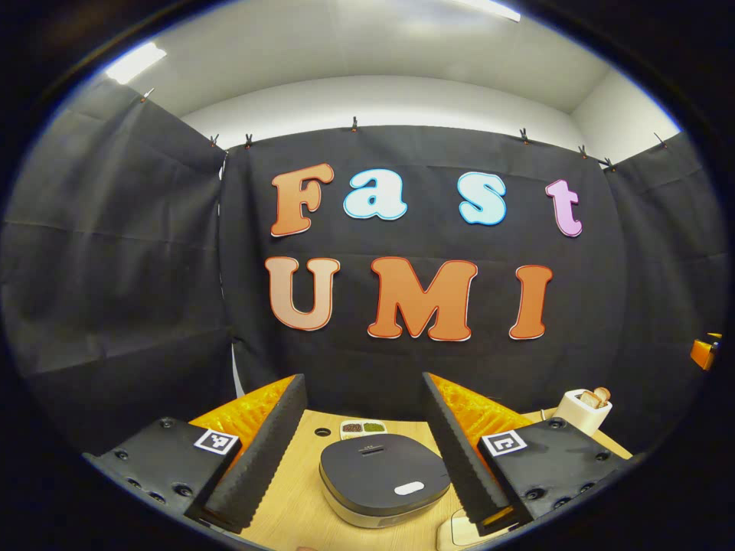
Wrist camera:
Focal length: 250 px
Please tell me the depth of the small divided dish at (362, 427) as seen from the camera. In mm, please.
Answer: Roughly 734 millimetres.
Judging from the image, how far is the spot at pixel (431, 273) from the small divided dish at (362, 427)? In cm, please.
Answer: Just about 68.3 centimetres.
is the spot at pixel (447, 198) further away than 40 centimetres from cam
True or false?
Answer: true
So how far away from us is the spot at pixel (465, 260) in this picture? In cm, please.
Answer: Roughly 79.9 centimetres from the viewpoint.
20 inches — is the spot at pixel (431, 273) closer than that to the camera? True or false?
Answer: false
